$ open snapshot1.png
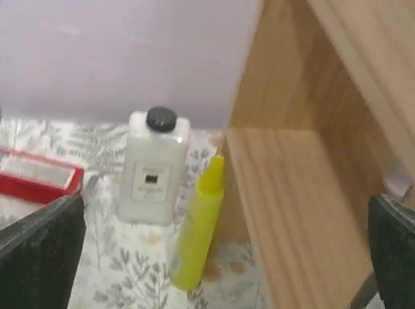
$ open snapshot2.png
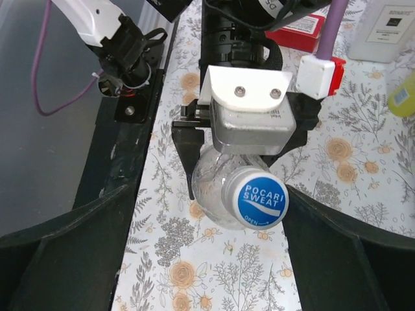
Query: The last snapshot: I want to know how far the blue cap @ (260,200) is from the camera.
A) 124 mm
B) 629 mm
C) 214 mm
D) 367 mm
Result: A
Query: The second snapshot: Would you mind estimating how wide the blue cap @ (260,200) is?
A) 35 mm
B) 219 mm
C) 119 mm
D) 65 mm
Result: A
